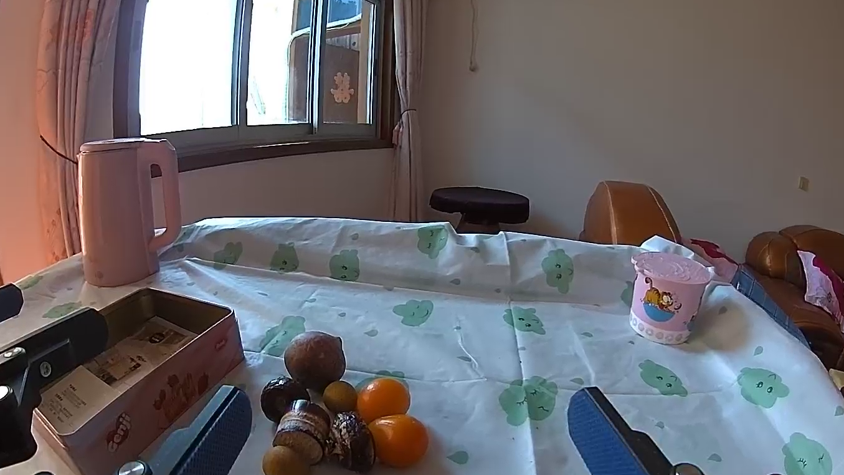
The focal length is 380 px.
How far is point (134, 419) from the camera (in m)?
0.199
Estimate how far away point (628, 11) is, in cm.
171.4
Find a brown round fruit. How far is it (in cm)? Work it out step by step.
Location: (316, 359)
Endpoints: (292, 340), (341, 377)
Size in the image = √((341 - 292)² + (377 - 340)²) = 61 px
Actual size ≈ 4.7 cm
Distance from the camera = focal length · actual size / size in the image = 380 · 4.7 / 61 = 29.3 cm
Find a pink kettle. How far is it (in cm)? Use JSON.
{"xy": [122, 244], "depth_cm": 45.0}
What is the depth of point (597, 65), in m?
1.960
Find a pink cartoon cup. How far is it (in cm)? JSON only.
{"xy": [669, 289], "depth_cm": 34.5}
